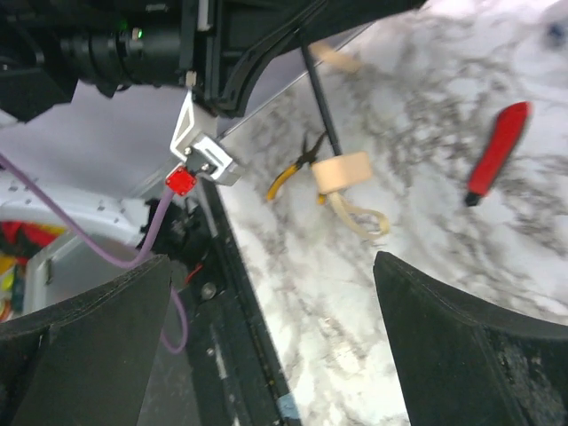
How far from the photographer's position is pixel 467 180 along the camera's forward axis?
481 millimetres

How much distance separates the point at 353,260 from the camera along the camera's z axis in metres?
0.513

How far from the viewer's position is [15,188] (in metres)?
0.437

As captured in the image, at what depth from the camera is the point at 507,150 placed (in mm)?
453

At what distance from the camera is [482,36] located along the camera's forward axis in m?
0.564

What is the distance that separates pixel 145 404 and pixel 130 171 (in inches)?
19.98

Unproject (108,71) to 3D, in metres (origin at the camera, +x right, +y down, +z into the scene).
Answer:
(-0.143, -0.115, 0.277)

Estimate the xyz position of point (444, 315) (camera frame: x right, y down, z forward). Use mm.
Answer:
(38, 24, 83)

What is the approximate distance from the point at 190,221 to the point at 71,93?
41.6 centimetres

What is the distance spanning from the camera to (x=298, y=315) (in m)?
0.519

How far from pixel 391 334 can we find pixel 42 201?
19.14 inches

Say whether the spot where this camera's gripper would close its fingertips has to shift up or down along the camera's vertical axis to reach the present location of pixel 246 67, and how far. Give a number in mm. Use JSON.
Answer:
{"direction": "up", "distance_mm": 133}

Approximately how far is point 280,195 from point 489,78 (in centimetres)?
37.9

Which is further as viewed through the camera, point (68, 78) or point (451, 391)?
point (68, 78)

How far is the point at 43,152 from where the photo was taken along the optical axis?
0.707 metres

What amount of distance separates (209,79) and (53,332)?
0.715ft

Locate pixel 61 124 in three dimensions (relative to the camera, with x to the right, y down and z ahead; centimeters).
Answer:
(-44.3, -17.8, 68.0)

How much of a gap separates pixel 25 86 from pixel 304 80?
21.53 inches

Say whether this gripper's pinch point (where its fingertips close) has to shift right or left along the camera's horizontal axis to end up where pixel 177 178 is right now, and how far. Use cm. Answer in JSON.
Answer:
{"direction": "left", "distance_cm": 7.6}

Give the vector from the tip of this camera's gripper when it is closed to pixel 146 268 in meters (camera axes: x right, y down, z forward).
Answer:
(-0.044, 0.000, -0.025)

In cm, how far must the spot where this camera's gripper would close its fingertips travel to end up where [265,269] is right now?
43.8

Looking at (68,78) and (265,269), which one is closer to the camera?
(68,78)

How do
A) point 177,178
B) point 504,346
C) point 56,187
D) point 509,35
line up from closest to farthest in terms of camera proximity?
point 504,346 → point 177,178 → point 56,187 → point 509,35

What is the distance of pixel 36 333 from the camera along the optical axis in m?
0.071

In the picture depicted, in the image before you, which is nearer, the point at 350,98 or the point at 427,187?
the point at 427,187

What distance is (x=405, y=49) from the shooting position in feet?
2.072

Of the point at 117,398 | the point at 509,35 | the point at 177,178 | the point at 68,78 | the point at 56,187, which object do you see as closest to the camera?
the point at 117,398
